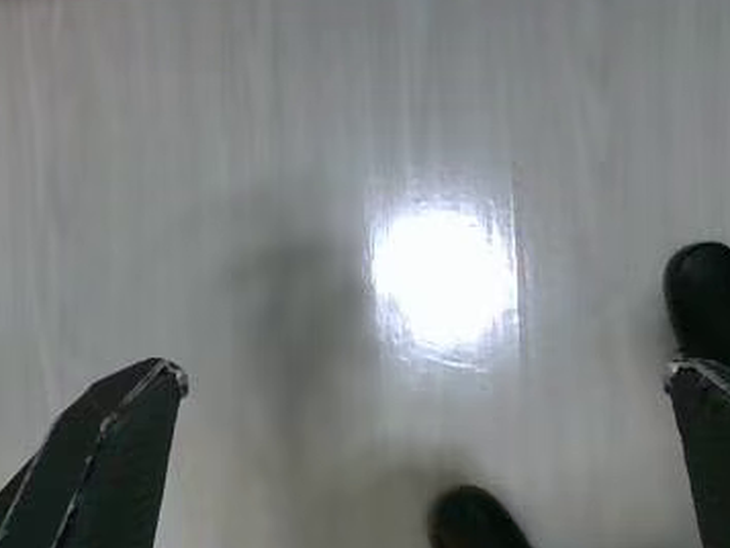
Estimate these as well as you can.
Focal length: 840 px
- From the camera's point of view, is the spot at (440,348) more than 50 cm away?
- Yes
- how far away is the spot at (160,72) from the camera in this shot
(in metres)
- Approximately 0.682 m
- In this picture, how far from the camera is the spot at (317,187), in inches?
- Approximately 26.9 in
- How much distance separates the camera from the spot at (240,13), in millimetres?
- Approximately 673 mm
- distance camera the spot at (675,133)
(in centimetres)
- Approximately 64.8 cm
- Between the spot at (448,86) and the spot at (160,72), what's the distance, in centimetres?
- Approximately 23.6 cm
